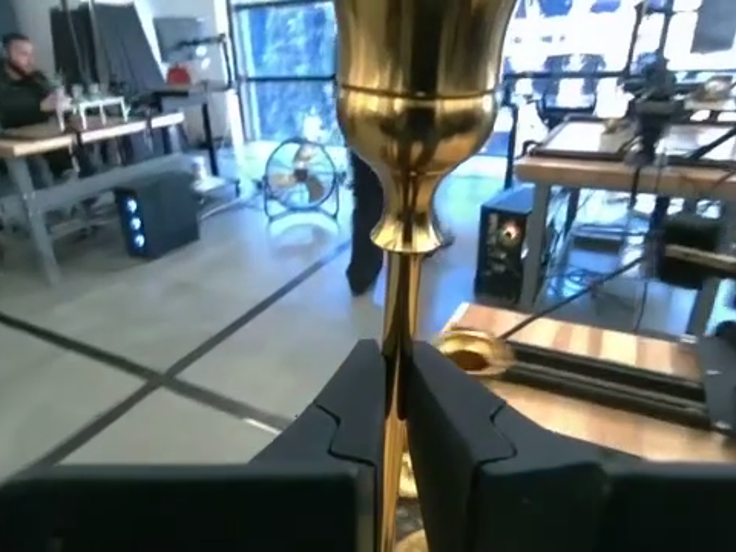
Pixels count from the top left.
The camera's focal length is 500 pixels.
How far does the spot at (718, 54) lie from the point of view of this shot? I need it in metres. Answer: Estimated at 2.780 m.
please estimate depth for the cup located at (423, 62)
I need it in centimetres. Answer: 7.4 cm.
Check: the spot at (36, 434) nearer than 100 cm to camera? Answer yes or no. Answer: No.
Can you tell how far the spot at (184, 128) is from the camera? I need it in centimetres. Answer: Depth: 437.0 cm.
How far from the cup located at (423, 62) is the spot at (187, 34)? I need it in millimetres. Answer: Around 4881 mm, point to point.
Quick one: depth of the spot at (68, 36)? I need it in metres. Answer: Approximately 3.568 m.
